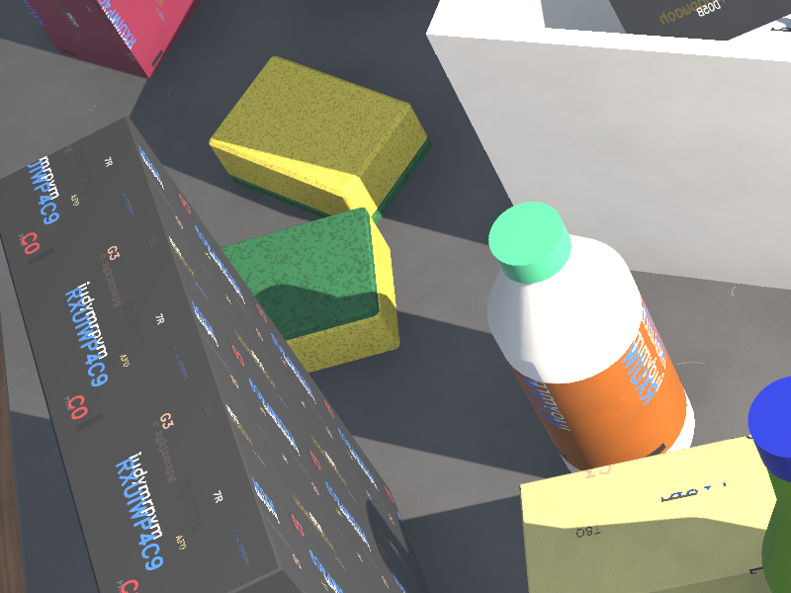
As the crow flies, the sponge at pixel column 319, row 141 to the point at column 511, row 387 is 16.5 cm.
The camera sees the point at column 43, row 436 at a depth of 114.0 cm.
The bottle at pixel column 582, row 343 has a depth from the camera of 92.5 cm.
